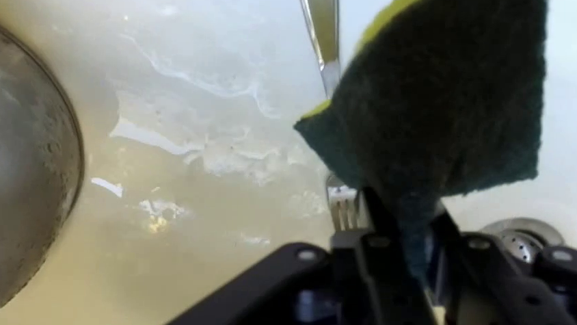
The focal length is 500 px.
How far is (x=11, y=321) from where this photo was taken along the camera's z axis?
1.297 feet

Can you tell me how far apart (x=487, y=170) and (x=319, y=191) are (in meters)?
0.235

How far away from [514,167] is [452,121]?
0.093 ft

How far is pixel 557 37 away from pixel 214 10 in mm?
226

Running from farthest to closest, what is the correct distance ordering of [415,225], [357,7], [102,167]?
[102,167], [357,7], [415,225]

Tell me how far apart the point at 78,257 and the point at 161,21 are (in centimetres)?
18.7

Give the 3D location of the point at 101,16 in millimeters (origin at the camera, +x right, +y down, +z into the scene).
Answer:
(-113, -88, 309)

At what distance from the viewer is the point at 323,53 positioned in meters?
0.325

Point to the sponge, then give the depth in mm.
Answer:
(446, 95), 123 mm

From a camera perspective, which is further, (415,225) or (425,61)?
(415,225)

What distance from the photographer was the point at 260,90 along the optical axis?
1.098ft

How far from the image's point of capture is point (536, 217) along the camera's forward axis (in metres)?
0.399

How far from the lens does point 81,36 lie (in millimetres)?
313

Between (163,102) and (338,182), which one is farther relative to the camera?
(338,182)

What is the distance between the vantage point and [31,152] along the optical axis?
0.268 metres

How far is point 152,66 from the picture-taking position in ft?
1.062

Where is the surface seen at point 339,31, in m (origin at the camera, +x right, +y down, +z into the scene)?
(0.033, -0.084, 0.321)

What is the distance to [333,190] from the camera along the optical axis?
366 mm
